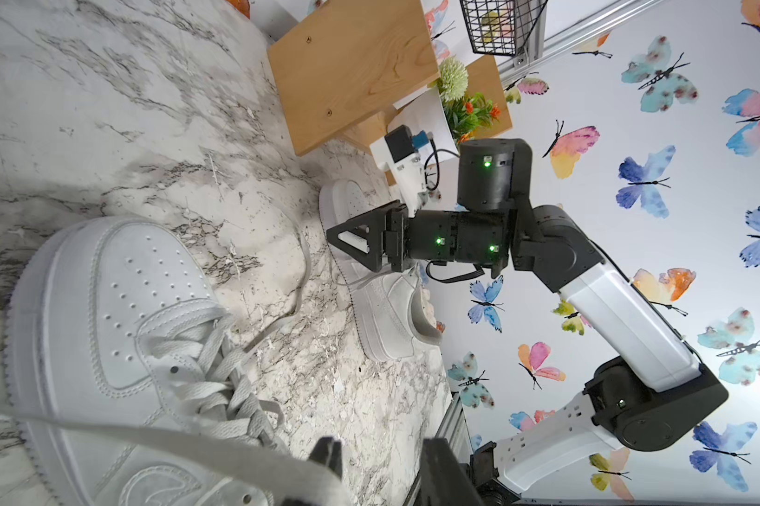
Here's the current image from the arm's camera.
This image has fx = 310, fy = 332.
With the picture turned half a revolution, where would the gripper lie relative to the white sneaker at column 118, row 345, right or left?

Left.

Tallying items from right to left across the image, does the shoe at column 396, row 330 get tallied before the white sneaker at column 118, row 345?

Yes.

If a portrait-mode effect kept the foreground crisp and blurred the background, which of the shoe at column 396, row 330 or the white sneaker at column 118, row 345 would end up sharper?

The white sneaker.

